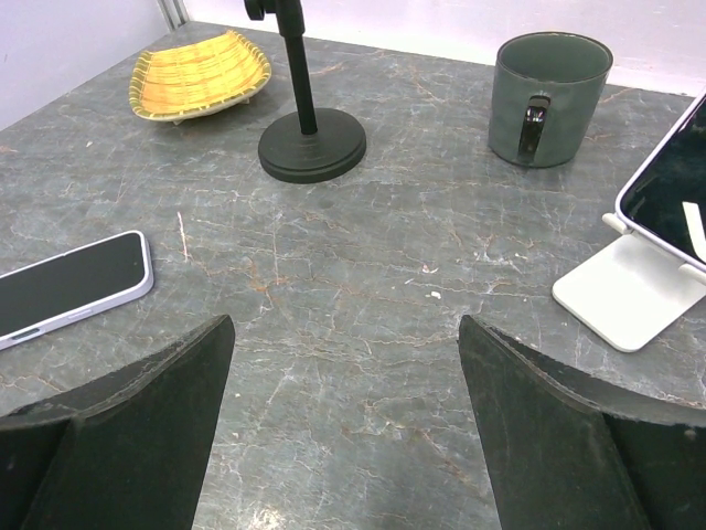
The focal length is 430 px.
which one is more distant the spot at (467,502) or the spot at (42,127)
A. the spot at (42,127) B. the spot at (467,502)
A.
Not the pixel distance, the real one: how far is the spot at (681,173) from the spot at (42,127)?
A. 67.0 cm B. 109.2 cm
A.
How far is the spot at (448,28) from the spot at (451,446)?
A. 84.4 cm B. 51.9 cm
B.
